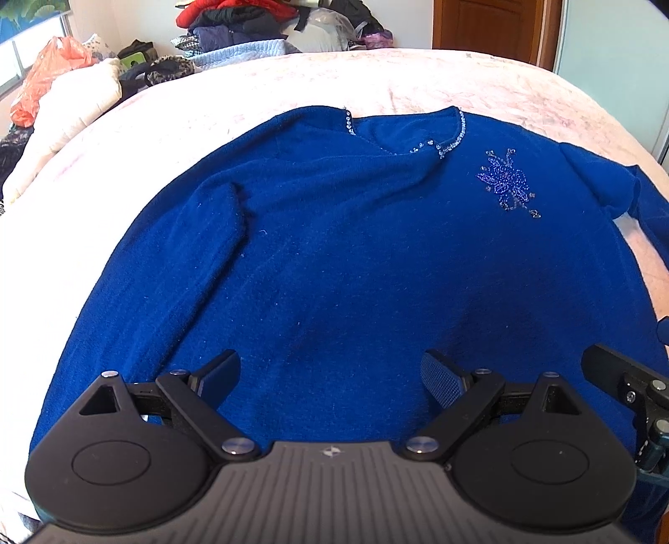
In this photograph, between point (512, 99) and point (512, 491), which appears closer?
point (512, 491)

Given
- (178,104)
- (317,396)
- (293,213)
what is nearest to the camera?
(317,396)

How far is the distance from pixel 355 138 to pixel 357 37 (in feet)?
6.154

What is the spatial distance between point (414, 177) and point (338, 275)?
11.3 centimetres

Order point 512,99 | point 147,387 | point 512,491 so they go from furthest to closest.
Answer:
1. point 512,99
2. point 147,387
3. point 512,491

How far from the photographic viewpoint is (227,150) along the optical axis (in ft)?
0.914

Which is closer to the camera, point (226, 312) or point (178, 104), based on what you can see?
point (226, 312)

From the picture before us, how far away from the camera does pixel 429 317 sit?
0.179 m

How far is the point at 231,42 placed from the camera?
1240 mm

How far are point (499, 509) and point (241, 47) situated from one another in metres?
1.121

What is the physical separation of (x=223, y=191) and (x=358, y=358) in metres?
0.182

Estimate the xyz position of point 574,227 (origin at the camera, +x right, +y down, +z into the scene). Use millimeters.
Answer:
(219, -44, 215)

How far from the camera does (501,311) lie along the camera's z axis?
0.174 metres

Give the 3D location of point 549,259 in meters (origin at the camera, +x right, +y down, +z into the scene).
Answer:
(0.167, -0.013, 0.196)

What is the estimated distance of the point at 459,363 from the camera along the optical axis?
15.9cm

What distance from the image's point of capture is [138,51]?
5.333ft

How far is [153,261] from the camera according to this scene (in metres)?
0.228

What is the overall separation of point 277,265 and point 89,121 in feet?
2.506

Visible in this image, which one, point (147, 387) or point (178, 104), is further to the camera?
point (178, 104)

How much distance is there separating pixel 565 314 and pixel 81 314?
0.372 m

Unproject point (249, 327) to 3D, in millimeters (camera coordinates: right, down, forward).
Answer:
(-50, 31, 186)

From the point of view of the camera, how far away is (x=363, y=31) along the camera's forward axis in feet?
5.041

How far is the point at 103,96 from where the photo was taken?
0.520 meters
